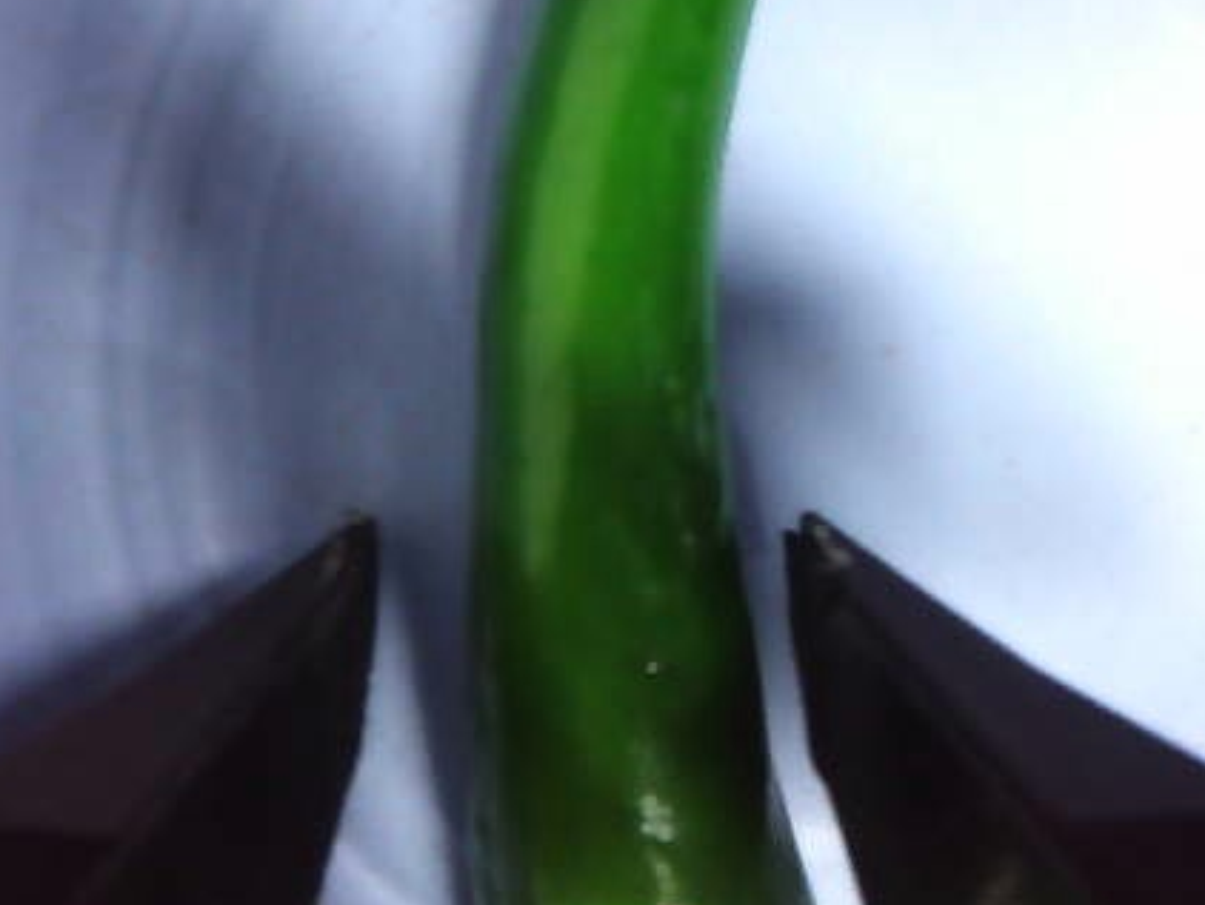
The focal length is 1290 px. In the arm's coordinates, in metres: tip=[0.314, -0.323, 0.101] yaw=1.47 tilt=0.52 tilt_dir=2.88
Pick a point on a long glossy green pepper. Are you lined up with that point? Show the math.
Long glossy green pepper: at (638, 860)
Going straight down, the gripper lands at: (586, 560)
Offset right in the picture ≈ 0.002 m
Offset up in the picture ≈ -0.024 m
Picture right, in the arm's axes = (cos(yaw), sin(yaw)) = (cos(1.47), sin(1.47)) = (0.101, 0.995)
Picture up, in the arm's axes = (-sin(yaw), cos(yaw)) = (-0.995, 0.101)
Move = offset right × picture right + offset up × picture up = 0.002 × (0.101, 0.995) + (-0.024) × (-0.995, 0.101) = (0.024, 0.000) m
Goal = tip + move = (0.314, -0.323) + (0.024, 0.000) = (0.338, -0.323) m
Length of the move = √(0.024² + 0.000²) = 0.024 m
Lined up (within 0.02 m)? 0.024 ≥ 0.02, so no
